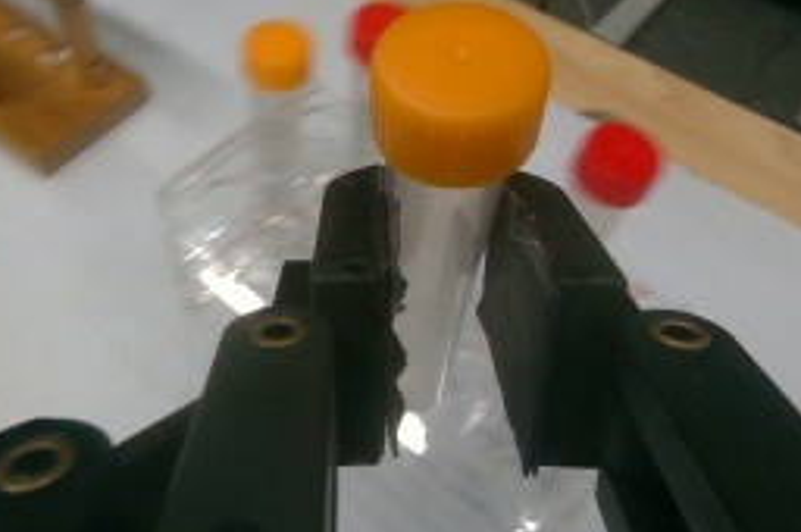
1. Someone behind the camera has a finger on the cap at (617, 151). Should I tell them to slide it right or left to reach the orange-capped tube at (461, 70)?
left
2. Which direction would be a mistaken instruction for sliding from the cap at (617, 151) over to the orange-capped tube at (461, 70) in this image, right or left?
right
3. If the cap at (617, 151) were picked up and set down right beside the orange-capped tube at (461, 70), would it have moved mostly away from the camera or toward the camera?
toward the camera
